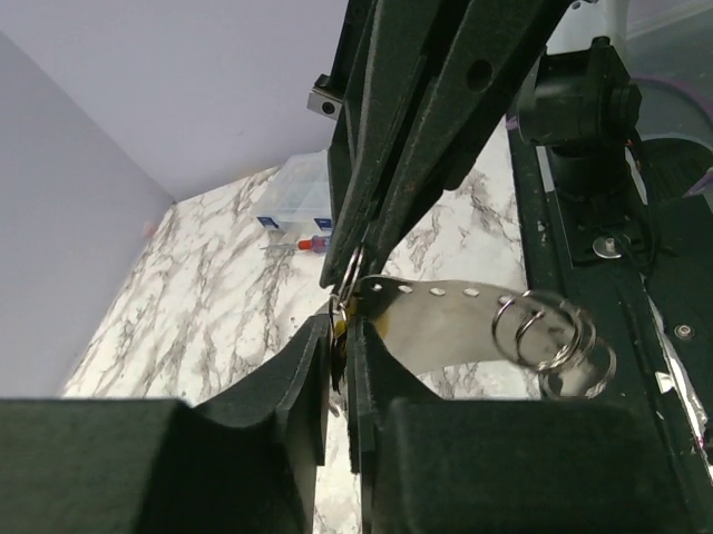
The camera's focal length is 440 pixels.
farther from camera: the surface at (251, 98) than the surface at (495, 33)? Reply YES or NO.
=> YES
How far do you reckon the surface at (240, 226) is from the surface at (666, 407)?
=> Roughly 0.629 m
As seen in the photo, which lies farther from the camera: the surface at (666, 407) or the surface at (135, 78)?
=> The surface at (135, 78)
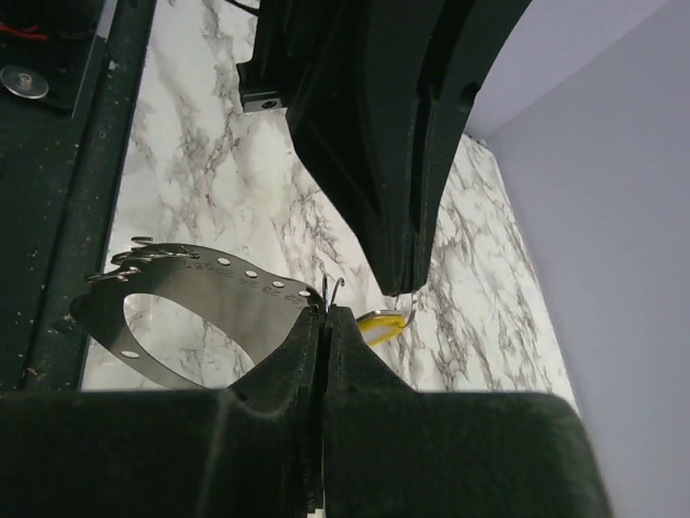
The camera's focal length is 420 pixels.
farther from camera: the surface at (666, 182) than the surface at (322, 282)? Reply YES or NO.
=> YES
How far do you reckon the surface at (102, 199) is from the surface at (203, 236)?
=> Roughly 0.083 m
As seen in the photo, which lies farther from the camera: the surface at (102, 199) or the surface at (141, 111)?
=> The surface at (141, 111)
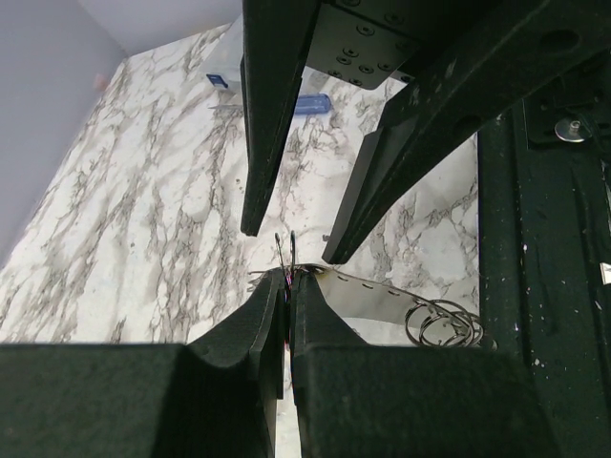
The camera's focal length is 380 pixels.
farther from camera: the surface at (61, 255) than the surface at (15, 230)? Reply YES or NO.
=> NO
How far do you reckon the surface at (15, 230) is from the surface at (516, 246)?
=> Roughly 0.744 m
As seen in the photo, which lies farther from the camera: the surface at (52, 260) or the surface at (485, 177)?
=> The surface at (52, 260)
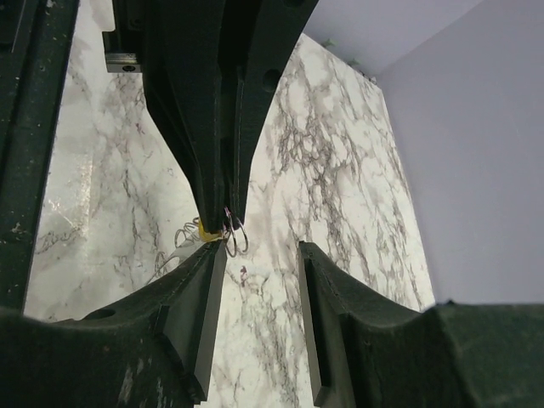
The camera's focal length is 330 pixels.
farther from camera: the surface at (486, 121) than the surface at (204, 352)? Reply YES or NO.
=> YES
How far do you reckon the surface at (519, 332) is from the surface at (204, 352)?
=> Roughly 0.098 m
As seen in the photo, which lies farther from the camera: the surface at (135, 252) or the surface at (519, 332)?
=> The surface at (135, 252)
